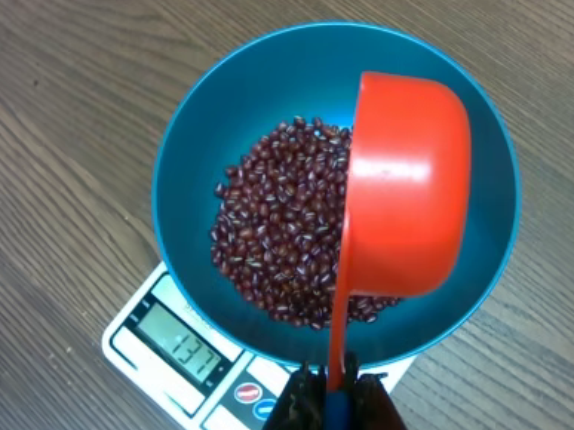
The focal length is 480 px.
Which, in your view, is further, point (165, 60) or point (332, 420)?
point (165, 60)

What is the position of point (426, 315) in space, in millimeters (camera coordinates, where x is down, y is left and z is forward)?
(49, -69, 229)

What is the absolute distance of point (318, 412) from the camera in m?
0.073

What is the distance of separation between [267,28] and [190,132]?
0.530 ft

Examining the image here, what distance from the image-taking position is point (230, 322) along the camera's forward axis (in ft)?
0.708

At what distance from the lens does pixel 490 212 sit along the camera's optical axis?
0.734 feet

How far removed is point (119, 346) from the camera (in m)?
0.293

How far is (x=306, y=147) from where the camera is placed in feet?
0.918

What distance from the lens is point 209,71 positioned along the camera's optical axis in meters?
0.236

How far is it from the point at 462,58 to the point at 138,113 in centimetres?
23.7

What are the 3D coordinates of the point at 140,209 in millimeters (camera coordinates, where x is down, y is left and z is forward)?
(-3, 96, 334)

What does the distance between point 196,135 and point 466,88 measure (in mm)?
135

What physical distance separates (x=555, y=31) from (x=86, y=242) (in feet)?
1.208

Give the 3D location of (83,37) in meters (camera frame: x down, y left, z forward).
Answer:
(-0.131, 0.148, 0.377)

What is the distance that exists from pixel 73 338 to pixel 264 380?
126mm

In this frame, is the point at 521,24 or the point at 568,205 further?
the point at 521,24

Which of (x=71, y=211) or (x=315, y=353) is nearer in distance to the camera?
(x=315, y=353)

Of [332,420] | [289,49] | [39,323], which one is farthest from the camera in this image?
[39,323]

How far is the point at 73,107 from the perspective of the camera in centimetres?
36.1

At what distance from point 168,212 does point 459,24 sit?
10.41 inches

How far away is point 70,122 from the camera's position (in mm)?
358

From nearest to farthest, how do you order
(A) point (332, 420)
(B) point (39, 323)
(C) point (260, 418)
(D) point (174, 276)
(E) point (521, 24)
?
(A) point (332, 420) < (D) point (174, 276) < (C) point (260, 418) < (B) point (39, 323) < (E) point (521, 24)

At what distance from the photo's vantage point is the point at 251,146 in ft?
0.927
